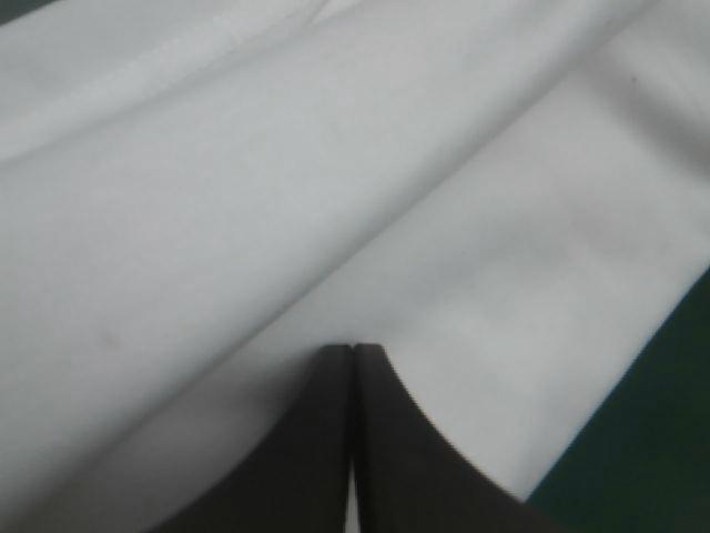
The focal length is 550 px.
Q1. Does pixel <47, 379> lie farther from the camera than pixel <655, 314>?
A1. Nope

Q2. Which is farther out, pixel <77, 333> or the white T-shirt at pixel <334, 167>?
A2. white T-shirt at pixel <334, 167>

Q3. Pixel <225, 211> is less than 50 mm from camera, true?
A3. Nope

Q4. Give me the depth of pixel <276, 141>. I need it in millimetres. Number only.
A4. 105

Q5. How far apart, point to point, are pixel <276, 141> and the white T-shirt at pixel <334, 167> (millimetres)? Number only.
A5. 13

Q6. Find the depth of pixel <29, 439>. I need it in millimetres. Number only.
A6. 82

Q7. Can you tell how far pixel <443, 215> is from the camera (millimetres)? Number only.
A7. 142

